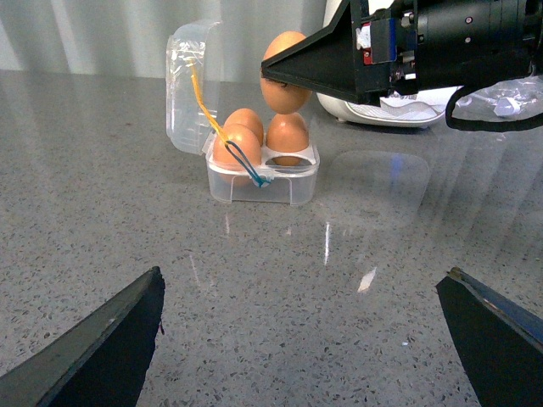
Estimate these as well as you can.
Prompt: How far does the egg near <284, 71> sit from the gripper fingertips?
Response: Estimated at 18.1 centimetres.

Prompt: sideways move needed to align with the box near <264, 177>?
Response: Approximately 1.4 centimetres to the left.

Prompt: How far forward must the end effector still travel before its fingertips draw even with the box near <264, 177>?
Response: 17.7 centimetres forward.

